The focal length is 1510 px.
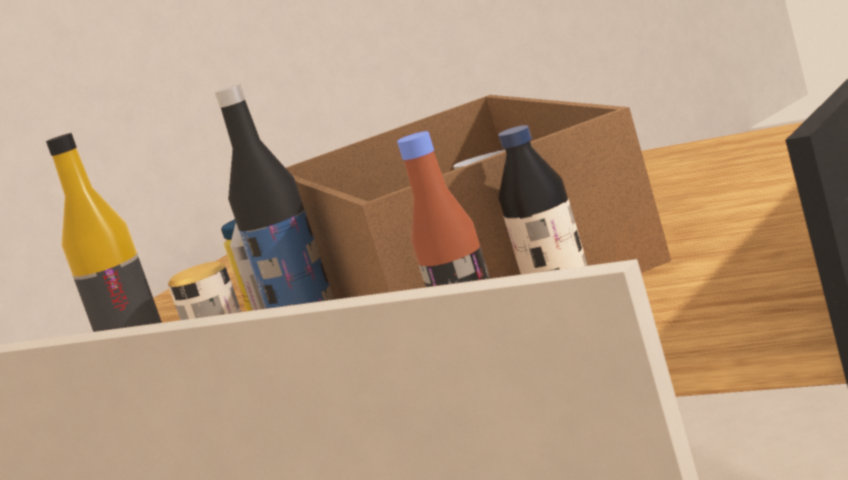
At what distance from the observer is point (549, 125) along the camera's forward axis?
1.749 meters

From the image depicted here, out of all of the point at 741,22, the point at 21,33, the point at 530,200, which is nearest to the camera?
the point at 530,200

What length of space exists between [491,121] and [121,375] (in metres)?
0.920

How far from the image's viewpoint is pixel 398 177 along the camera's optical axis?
74.51 inches

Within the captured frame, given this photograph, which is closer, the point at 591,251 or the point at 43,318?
the point at 591,251

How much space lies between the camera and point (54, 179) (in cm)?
403.4

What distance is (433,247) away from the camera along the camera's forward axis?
4.540 feet

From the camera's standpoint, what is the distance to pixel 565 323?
889 millimetres

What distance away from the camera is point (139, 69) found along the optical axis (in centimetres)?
422.5

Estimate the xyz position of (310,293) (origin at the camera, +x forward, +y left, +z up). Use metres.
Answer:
(1.650, 0.124, -0.058)

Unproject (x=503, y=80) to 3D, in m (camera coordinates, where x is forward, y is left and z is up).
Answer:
(5.209, -0.274, 0.549)

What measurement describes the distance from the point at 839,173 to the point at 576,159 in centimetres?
38.6

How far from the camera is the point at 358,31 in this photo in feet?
15.663

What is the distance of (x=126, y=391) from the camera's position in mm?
1094

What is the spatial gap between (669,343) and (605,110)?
33.3 cm

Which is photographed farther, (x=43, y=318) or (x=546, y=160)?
(x=43, y=318)

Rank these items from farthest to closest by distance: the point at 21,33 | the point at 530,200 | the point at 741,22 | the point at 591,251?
the point at 741,22, the point at 21,33, the point at 591,251, the point at 530,200

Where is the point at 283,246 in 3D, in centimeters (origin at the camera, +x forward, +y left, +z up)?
(163.3, 15.2, -0.7)

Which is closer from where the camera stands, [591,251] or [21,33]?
[591,251]

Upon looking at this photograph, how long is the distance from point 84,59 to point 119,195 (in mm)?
382

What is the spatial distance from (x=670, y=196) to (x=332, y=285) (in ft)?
1.426

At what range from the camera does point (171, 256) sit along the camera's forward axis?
168.24 inches

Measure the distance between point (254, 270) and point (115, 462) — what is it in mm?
548
